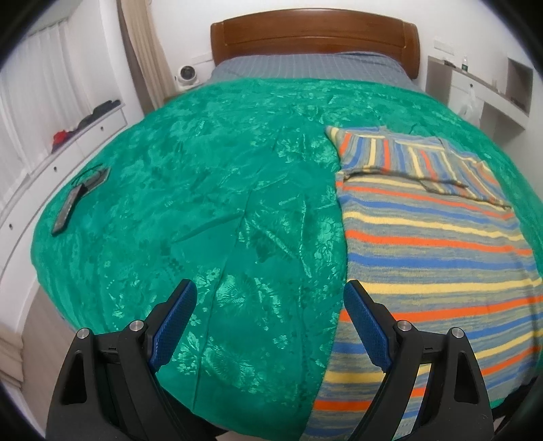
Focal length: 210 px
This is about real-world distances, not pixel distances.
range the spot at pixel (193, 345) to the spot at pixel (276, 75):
53 in
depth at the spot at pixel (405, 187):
10 in
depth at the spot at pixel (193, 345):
6 in
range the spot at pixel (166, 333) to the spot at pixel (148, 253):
7 in
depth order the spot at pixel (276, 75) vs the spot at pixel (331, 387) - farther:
The spot at pixel (276, 75)
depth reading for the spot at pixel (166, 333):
3 in
